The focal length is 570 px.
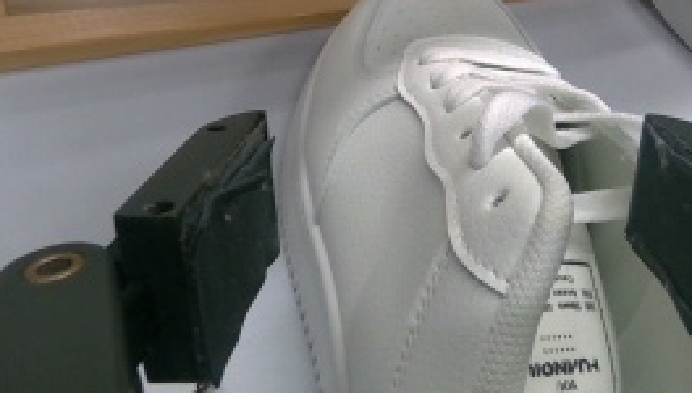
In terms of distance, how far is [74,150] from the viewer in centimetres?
21.2

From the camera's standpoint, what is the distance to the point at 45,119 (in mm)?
217

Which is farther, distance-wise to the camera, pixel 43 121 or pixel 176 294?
pixel 43 121

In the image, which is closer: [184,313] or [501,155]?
[184,313]

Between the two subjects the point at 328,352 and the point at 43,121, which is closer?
the point at 328,352

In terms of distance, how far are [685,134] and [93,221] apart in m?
0.18

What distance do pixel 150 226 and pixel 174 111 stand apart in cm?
16.7

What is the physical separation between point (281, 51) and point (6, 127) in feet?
0.37

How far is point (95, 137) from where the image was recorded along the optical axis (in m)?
0.22

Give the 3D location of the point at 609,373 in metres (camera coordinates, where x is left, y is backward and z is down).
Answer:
(-0.069, -0.143, 0.046)

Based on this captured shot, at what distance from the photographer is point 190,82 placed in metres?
0.24

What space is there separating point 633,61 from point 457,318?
0.30 metres

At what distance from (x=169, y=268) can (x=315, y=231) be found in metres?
0.10

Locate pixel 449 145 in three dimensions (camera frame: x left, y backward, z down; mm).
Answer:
(-25, -135, -12)

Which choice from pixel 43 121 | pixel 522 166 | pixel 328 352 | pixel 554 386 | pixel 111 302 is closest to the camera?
pixel 111 302

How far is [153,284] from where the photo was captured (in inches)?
3.06

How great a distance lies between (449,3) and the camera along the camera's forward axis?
0.22 m

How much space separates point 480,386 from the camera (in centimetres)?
9.7

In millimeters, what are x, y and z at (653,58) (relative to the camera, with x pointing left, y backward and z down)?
(-199, -340, -89)

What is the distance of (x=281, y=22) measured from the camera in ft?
0.89

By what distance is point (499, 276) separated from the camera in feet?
0.33

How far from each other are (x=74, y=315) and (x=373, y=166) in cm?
10.3

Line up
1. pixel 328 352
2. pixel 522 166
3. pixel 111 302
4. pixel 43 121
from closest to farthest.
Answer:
pixel 111 302
pixel 522 166
pixel 328 352
pixel 43 121
